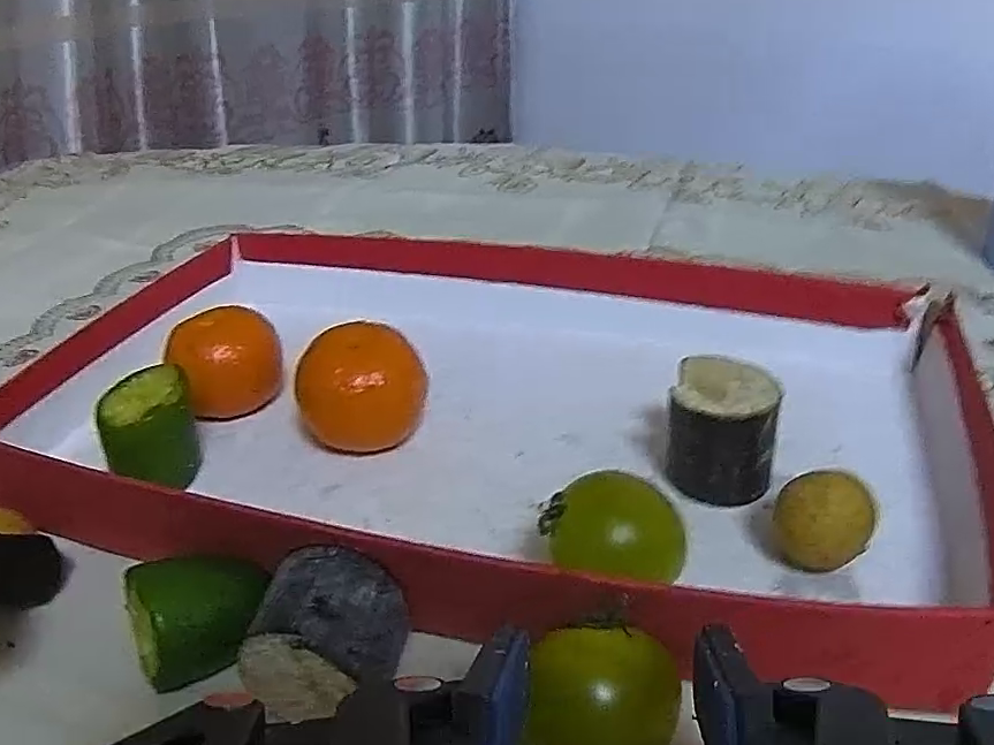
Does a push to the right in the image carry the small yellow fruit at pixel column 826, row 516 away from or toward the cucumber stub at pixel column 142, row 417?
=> Away from
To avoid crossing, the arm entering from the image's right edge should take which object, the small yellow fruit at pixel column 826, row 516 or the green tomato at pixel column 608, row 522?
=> The small yellow fruit
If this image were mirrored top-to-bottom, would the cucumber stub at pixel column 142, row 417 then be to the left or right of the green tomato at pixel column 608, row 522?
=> Left
